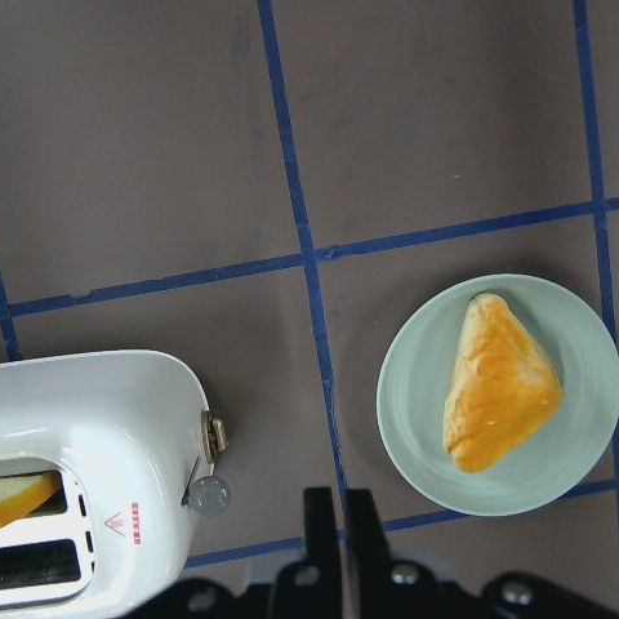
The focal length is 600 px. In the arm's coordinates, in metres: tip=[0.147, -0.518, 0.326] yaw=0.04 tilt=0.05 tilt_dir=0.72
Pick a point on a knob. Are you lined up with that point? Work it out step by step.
Knob: at (210, 493)
Where the gripper would land: (293, 348)
Gap right in the image ~ -0.056 m
Gap up in the image ~ -0.065 m
Image right, in the arm's axes = (cos(yaw), sin(yaw)) = (cos(0.04), sin(0.04)) = (0.999, 0.040)
Image up, in the arm's axes = (-sin(yaw), cos(yaw)) = (-0.040, 0.999)
Move = gap right * image right + gap up * image up = -0.056 * (0.999, 0.040) + (-0.065) * (-0.040, 0.999) = (-0.053, -0.067) m
New position = tip + move = (0.147, -0.518) + (-0.053, -0.067) = (0.094, -0.585) m
Distance to move = sqrt((-0.053)**2 + (-0.067)**2) = 0.085 m
Lined up (within 0.02 m)? 0.085 >= 0.02, so no
